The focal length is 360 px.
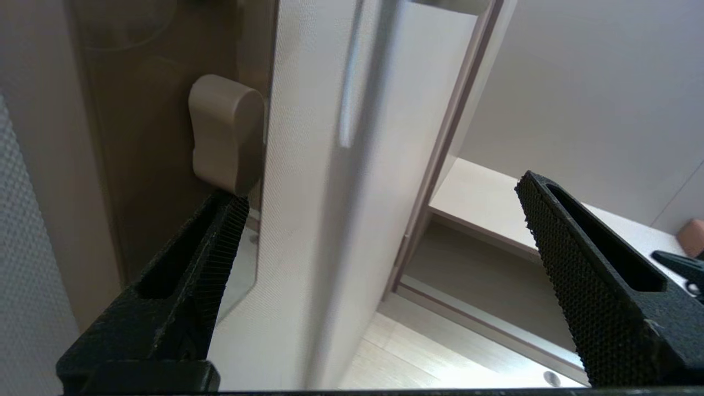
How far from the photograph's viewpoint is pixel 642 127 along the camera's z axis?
1078 mm

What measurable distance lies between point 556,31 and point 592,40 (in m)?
0.10

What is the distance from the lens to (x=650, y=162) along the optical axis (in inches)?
43.98

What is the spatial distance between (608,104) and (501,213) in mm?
455

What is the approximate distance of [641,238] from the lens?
3.702 ft

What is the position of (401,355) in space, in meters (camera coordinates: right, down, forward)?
(0.153, 0.472, 1.106)

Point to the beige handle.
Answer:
(225, 132)

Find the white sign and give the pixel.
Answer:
(307, 165)

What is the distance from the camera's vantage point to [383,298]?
4.046 feet

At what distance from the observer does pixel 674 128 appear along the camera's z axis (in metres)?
1.05

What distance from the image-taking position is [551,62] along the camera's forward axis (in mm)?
1084

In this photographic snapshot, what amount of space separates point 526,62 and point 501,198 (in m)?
0.44

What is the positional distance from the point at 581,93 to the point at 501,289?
0.74 metres

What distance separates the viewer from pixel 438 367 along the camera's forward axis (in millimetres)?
1106

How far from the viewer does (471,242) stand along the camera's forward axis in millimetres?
1505

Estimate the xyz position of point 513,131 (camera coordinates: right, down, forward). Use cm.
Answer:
(55.4, -24.6, 122.5)

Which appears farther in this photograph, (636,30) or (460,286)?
(460,286)
